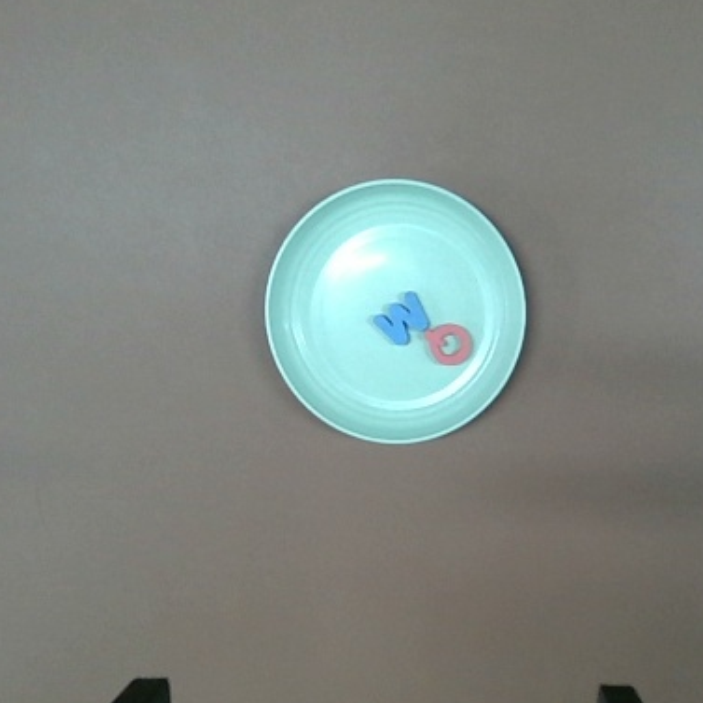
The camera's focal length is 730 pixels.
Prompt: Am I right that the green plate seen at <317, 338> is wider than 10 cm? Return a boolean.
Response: true

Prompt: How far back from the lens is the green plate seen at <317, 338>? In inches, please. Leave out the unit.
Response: 22.6

